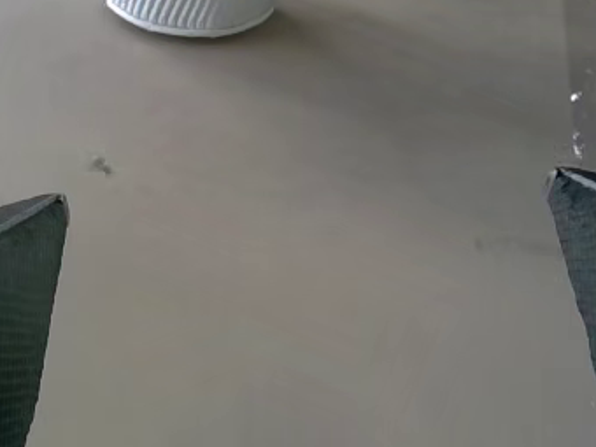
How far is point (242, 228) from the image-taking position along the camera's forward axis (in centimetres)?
21.2

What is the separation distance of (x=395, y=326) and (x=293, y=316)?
0.029 metres

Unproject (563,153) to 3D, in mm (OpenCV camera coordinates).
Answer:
(104, -28, 278)

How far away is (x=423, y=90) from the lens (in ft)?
0.959

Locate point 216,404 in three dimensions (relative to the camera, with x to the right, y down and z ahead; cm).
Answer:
(-2.0, 4.3, 16.6)

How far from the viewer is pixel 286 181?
9.15 inches

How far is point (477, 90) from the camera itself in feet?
0.988

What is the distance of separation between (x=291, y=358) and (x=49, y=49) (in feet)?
0.534

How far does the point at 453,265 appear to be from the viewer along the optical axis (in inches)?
8.59

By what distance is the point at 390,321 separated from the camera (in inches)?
7.72

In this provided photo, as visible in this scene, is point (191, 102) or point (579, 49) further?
point (579, 49)

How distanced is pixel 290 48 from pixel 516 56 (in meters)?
0.112

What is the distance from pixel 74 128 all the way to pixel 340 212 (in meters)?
0.095

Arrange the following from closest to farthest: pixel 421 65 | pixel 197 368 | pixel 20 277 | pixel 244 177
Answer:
pixel 20 277 → pixel 197 368 → pixel 244 177 → pixel 421 65

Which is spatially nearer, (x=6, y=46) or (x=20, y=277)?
(x=20, y=277)

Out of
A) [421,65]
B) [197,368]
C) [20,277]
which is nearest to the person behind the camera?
[20,277]

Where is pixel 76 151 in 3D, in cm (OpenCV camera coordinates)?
(-7.3, -2.4, 22.2)

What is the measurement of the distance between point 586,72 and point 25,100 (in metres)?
0.254

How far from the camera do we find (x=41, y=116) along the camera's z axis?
0.232 m

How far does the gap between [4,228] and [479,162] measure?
21.1 centimetres

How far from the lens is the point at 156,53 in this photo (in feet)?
0.900

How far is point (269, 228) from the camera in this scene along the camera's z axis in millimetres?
214

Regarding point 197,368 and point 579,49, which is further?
point 579,49
